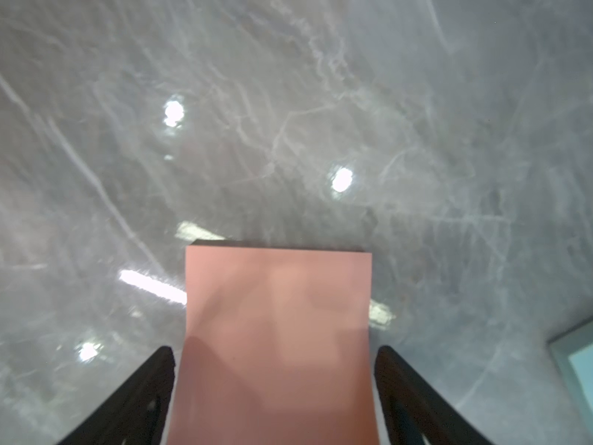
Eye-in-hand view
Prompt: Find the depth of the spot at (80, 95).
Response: 3.8in

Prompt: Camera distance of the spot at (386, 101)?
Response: 4.1in

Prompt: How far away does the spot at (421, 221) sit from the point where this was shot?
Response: 4.4in

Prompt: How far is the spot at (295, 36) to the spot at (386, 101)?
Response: 1.7in

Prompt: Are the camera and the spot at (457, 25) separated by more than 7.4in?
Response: No

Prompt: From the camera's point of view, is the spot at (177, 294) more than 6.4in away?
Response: No

